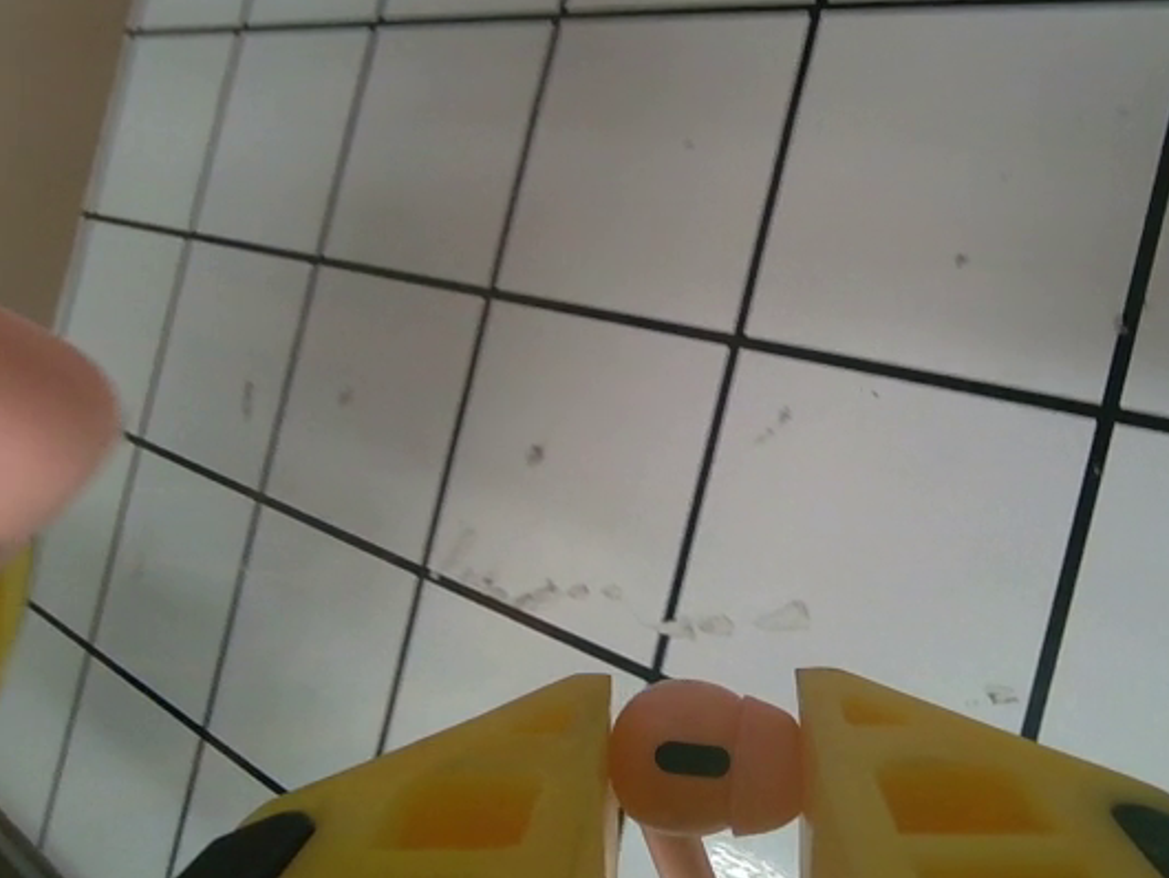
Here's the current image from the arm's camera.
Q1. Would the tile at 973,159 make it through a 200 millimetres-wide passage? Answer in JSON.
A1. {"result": true}

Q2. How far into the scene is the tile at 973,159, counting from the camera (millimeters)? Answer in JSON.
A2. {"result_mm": 224}

